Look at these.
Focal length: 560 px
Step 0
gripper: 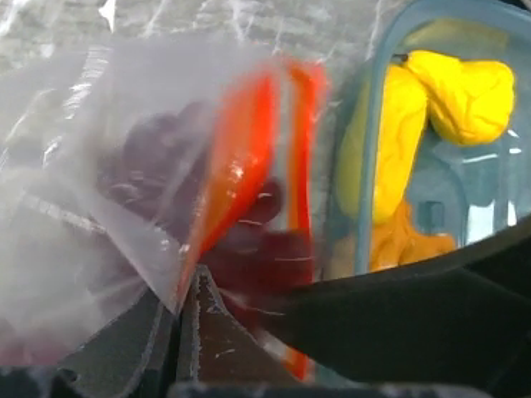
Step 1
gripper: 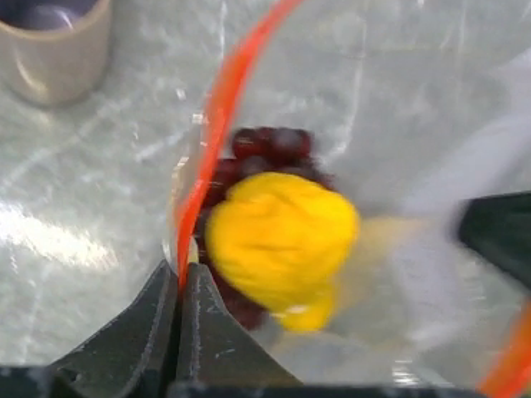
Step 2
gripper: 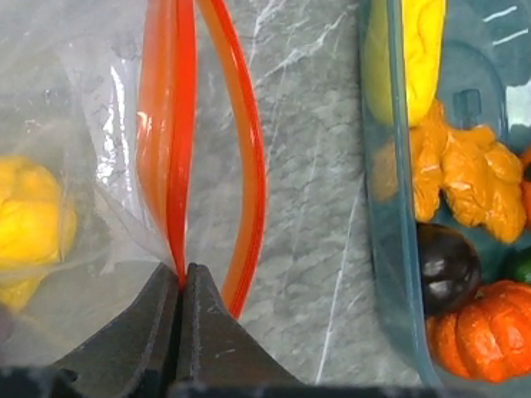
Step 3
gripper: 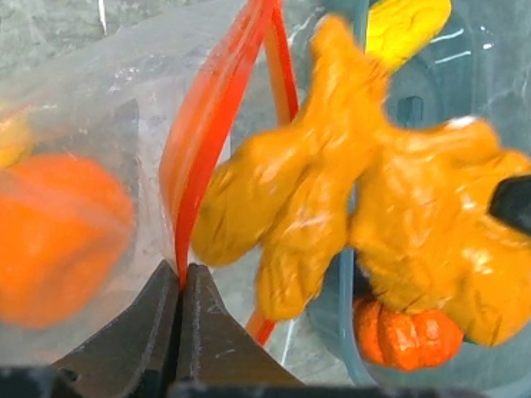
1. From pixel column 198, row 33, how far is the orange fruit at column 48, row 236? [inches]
7.3 in
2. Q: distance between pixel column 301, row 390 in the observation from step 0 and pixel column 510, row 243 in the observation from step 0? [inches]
5.5 in
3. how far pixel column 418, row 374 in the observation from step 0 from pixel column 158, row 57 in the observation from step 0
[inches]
10.1 in
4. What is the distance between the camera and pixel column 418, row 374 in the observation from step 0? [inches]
7.1 in
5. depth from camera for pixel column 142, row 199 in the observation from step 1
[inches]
16.9 in
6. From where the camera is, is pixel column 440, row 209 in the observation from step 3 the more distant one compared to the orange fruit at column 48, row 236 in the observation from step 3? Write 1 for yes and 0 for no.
0
